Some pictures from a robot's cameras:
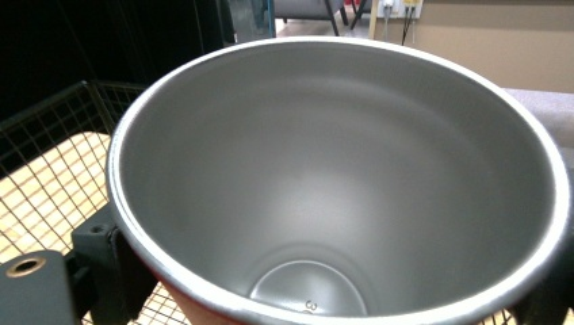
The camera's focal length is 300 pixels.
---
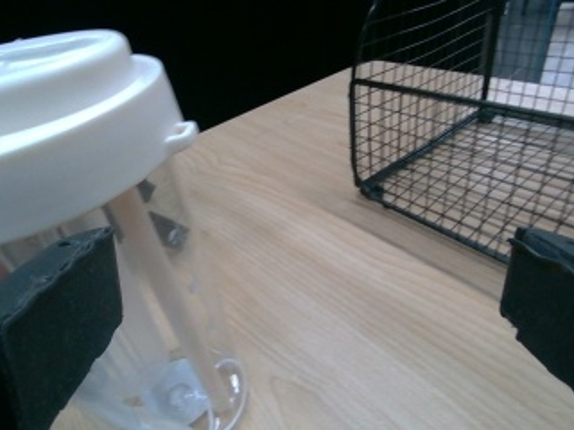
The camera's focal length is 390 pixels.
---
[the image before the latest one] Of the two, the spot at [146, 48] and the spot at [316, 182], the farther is the spot at [146, 48].
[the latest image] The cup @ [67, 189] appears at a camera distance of 9.6cm.
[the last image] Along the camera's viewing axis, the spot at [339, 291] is 25.2cm out.
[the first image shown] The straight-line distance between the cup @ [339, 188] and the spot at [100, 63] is 135.5cm.
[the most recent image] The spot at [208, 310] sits 24.8cm from the camera.
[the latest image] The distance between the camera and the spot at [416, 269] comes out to 25.7cm.
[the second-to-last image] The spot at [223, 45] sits 127.5cm from the camera.
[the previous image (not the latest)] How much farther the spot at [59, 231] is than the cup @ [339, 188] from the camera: 18.2cm.
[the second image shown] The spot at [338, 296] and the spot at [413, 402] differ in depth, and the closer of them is the spot at [413, 402].
